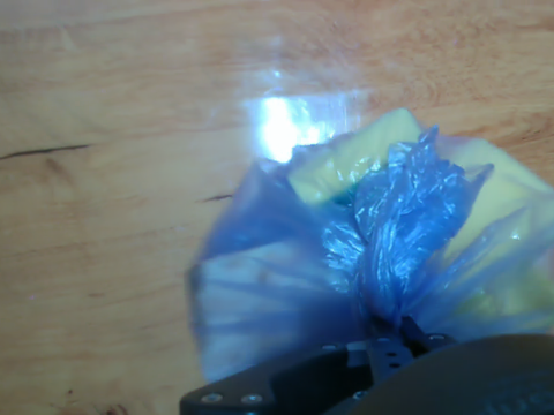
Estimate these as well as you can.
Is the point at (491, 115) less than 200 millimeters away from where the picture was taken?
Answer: No
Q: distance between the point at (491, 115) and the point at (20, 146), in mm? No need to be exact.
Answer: Around 399 millimeters
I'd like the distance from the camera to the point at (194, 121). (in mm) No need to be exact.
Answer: Around 447 millimeters
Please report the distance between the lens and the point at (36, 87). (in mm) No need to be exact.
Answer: Around 453 millimeters
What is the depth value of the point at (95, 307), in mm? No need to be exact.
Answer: Around 455 millimeters
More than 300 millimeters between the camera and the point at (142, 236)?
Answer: Yes
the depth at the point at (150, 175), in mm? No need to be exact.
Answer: Around 451 millimeters
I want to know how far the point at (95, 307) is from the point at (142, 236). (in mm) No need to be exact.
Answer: Around 72 millimeters
